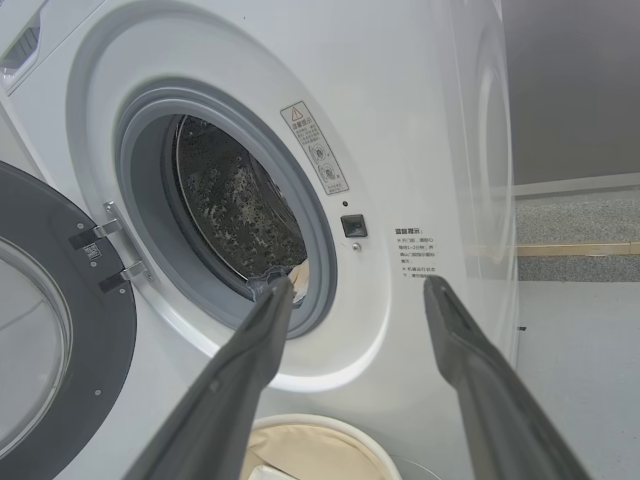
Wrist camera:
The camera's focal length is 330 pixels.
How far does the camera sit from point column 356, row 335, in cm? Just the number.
37.0
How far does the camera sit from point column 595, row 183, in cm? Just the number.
88.9
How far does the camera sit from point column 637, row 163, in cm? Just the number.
83.7
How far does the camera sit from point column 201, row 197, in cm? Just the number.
58.5
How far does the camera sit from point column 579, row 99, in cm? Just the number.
83.8
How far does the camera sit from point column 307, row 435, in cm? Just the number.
44.8
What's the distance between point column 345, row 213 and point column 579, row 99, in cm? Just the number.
97.5
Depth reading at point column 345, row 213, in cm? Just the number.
29.9
